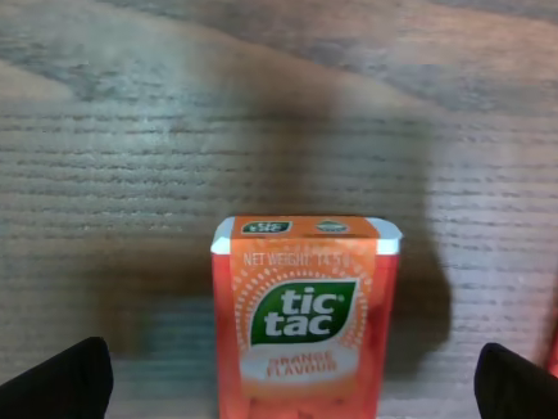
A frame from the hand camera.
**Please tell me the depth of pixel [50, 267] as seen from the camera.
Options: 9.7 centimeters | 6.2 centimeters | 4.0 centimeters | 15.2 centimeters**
9.7 centimeters

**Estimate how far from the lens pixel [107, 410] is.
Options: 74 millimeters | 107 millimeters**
107 millimeters

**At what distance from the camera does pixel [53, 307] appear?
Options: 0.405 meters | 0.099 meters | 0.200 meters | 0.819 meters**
0.099 meters

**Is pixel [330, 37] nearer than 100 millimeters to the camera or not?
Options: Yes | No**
Yes

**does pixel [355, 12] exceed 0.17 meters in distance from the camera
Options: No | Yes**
No

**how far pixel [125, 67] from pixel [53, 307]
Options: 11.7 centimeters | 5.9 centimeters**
5.9 centimeters

